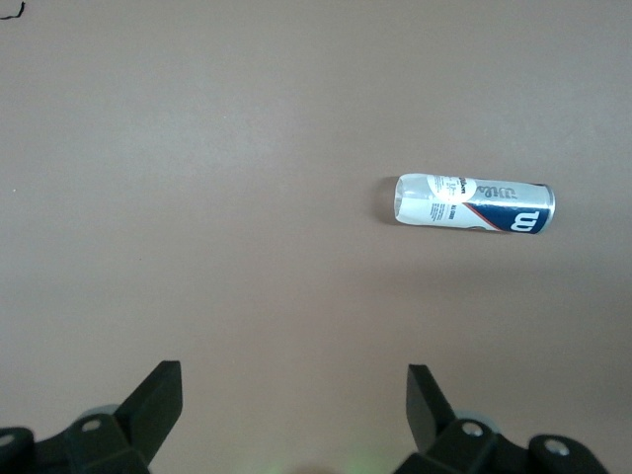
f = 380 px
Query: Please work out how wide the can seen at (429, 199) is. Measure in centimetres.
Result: Roughly 7.0 cm.
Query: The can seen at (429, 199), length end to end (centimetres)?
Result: 22.1 cm end to end.
